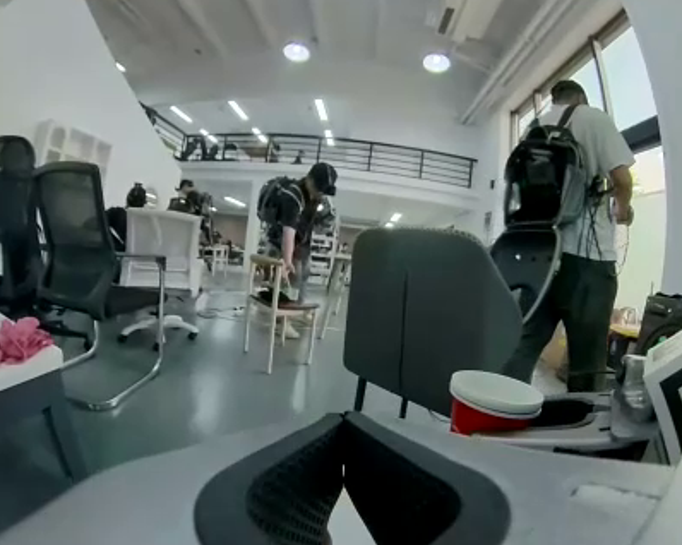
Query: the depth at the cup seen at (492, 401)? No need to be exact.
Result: 0.14 metres
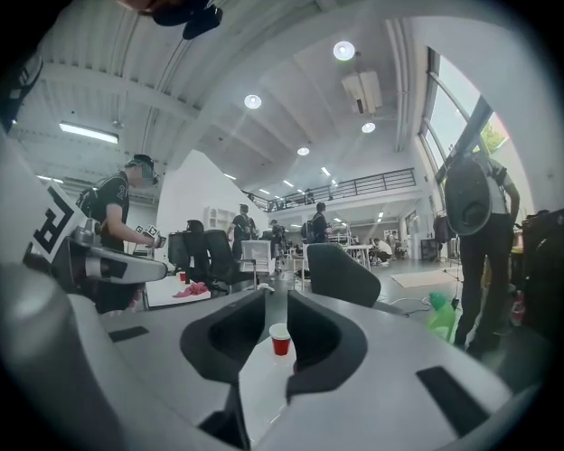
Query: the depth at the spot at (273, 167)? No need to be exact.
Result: 7.45 metres
